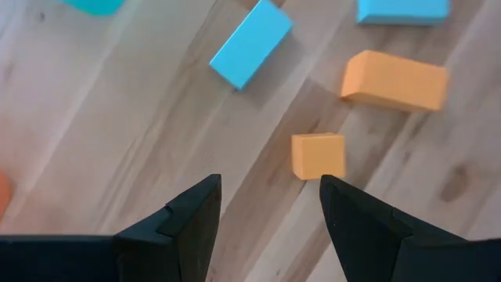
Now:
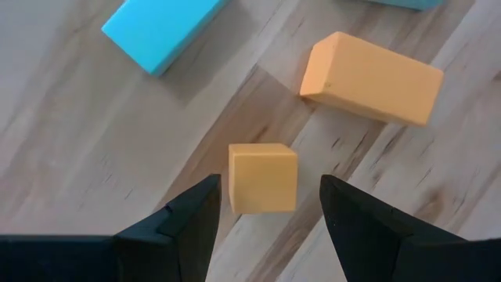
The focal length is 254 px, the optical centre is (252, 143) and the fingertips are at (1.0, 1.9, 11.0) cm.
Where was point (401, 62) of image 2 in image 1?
[414, 66]
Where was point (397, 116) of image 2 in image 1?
[415, 105]
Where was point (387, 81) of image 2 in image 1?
[405, 80]
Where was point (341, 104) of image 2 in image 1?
[372, 100]
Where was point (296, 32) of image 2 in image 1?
[334, 53]
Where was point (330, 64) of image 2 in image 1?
[362, 73]
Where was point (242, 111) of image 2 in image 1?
[299, 111]
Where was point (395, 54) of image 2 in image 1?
[410, 61]
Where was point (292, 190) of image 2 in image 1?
[341, 164]
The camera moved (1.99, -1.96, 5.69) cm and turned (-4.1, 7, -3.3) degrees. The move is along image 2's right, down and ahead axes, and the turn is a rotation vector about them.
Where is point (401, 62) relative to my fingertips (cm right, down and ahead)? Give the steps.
Match in image 1: (414, 66)
Lens distortion: small
Corrected for the turn = (414, 66) rotated by (4.1, -7, 3.3) degrees = (381, 60)
Parallax in x = 381 - 401 = -20 px
Pixels from centre = 381 - 252 = 129 px
Depth = (focal length · move right - pixels from centre · move ahead) / parallax = (254 · 1.99 - 129 · 5.69) / (-20) = (505.46 - 734.01) / (-20) = -228.55 / (-20) = 11.4 cm
Right of the camera = (x - centre x) · depth / focal length = (401 - 252) · 11.4 / 254 = 6.7 cm
Down from the camera = (y - centre y) · depth / focal length = (62 - 143) · 11.4 / 254 = -3.6 cm
Offset = (right, down, depth) - fingertips = (6.7, -3.6, 11.4) - (1.0, 1.9, 11.0) = (5.7, -5.5, 0.4) cm
If I closed now, would that point be between the fingertips? no
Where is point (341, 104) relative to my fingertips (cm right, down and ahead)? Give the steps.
Match in image 1: (372, 100)
Lens distortion: small
Corrected for the turn = (372, 100) rotated by (4.1, -7, 3.3) degrees = (340, 90)
Parallax in y = 90 - 104 = -14 px
Pixels from centre = 90 - 143 = -53 px
Depth = (focal length · move down - pixels from centre · move ahead) / parallax = (254 · (-1.96) - (-53) · 5.69) / (-14) = (-497.84 - (-301.57)) / (-14) = -196.27 / (-14) = 14.0 cm
Right of the camera = (x - centre x) · depth / focal length = (341 - 252) · 14.0 / 254 = 4.9 cm
Down from the camera = (y - centre y) · depth / focal length = (104 - 143) · 14.0 / 254 = -2.1 cm
Offset = (right, down, depth) - fingertips = (4.9, -2.1, 14.0) - (1.0, 1.9, 11.0) = (3.9, -4.0, 3.0) cm
If I closed now, would that point be between the fingertips? no
